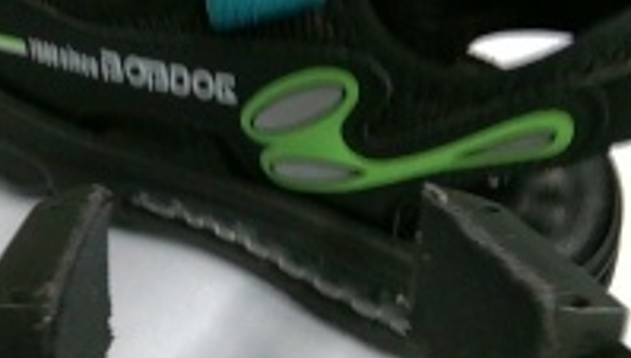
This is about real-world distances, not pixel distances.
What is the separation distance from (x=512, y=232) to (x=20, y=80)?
0.333 ft

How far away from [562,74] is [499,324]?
5.4 centimetres

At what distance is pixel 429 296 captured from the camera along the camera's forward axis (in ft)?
0.323

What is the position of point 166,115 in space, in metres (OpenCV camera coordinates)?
(-0.029, -0.012, 0.132)

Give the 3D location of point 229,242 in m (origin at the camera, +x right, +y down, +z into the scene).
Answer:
(-0.021, 0.015, 0.162)

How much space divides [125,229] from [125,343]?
0.028 m

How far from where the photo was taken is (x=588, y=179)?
0.170m

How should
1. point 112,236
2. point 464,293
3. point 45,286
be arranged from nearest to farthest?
point 45,286, point 464,293, point 112,236

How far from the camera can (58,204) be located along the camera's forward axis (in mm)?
87

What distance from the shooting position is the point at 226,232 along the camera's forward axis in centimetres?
15.1

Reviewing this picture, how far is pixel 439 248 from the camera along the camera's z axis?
3.78 inches

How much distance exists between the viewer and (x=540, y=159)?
0.426 feet

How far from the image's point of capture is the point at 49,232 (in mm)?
79

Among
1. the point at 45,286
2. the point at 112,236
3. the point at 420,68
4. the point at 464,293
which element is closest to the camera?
the point at 45,286

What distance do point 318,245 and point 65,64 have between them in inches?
2.47

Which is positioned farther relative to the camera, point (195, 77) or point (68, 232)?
point (195, 77)

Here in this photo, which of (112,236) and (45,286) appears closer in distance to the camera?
(45,286)

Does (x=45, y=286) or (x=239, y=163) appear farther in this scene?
(x=239, y=163)

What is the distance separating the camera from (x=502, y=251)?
0.274 feet

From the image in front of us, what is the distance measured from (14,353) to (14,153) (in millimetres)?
92

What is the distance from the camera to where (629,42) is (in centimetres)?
12.1

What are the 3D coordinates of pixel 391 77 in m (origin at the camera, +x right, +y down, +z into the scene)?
(0.012, -0.017, 0.121)
